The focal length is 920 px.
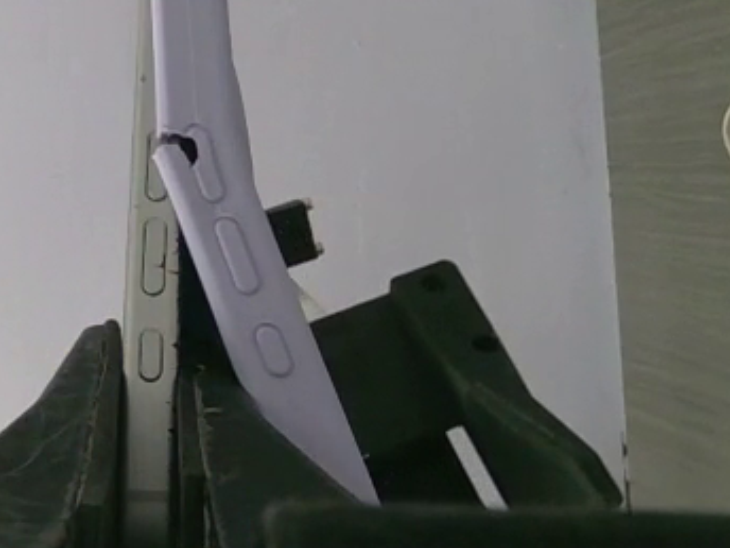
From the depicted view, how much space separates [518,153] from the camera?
79.3cm

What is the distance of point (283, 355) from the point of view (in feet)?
0.387

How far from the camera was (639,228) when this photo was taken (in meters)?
0.693

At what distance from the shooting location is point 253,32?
739mm

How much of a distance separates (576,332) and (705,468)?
0.188m

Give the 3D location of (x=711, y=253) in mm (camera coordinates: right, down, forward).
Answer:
(204, -13, 611)

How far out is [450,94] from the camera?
0.777 metres

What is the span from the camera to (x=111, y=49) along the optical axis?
71.4 centimetres

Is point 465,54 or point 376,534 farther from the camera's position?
point 465,54

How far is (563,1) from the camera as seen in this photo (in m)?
0.791

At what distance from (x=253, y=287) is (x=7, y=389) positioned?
0.665 meters

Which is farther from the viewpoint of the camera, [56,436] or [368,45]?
[368,45]

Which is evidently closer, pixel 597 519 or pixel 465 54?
pixel 597 519

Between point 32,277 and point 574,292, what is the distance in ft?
1.466

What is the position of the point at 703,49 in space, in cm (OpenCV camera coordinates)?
(19.6, -13.4, 59.4)

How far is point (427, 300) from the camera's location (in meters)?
0.306

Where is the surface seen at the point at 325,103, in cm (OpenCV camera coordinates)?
(-3.5, -14.0, 75.6)

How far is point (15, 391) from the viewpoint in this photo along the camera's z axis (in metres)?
0.719

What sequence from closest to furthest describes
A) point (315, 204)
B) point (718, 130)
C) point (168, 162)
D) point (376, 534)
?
1. point (376, 534)
2. point (168, 162)
3. point (718, 130)
4. point (315, 204)

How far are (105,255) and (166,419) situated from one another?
0.651 metres

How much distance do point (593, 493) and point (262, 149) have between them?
56.9 cm

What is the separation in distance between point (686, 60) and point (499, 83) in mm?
196

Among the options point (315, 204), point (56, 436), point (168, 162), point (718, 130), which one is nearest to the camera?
point (56, 436)
